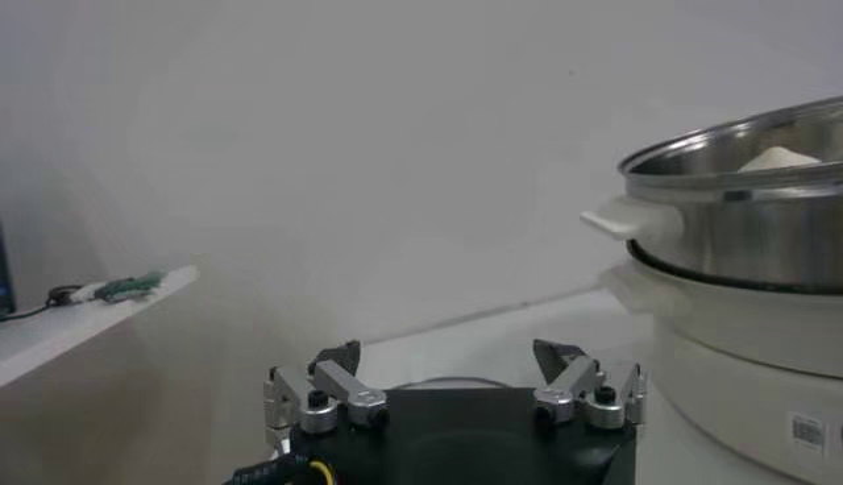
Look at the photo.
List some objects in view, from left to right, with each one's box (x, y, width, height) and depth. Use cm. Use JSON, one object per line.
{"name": "white shelf", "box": [0, 266, 199, 121], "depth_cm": 38.9}
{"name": "black cable", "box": [0, 285, 82, 38], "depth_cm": 58.2}
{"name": "black monitor", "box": [0, 227, 16, 89], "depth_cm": 60.3}
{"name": "stainless steel steamer basket", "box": [582, 98, 261, 196], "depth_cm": 28.4}
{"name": "white electric steamer pot", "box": [582, 98, 261, 387], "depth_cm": 26.3}

